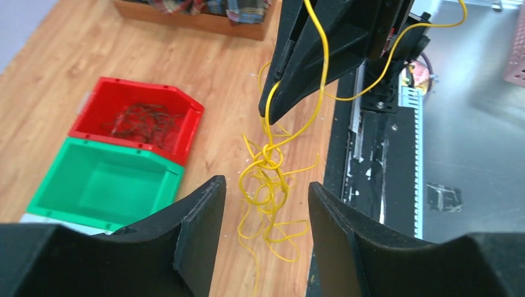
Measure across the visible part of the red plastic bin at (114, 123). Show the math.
Actual size ~ 18.3 cm
Opposite edges: (86, 102), (195, 130)
Size in pixels = sqrt((195 - 86)**2 + (130 - 102)**2) = 113 px
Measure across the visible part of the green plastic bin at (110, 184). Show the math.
Actual size ~ 12.2 cm
Opposite edges: (97, 228), (115, 145)
Size in pixels = sqrt((115 - 97)**2 + (228 - 145)**2) = 85 px
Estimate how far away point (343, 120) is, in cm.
51.8
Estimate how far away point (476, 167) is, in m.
0.47
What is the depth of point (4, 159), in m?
0.48
